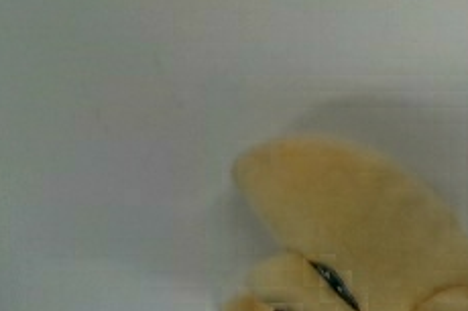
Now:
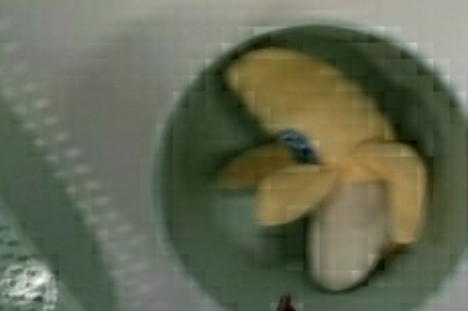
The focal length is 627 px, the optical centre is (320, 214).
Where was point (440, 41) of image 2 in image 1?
out of view
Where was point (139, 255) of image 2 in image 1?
out of view
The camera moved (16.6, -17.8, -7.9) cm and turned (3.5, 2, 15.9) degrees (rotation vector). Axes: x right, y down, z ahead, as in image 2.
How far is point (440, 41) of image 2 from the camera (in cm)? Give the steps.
Same point in image 1: out of view, so can't triangulate
Depth by eye ≈ 30.4 cm
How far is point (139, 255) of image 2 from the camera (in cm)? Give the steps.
Same point in image 1: out of view, so can't triangulate
Depth by eye ≈ 29.4 cm
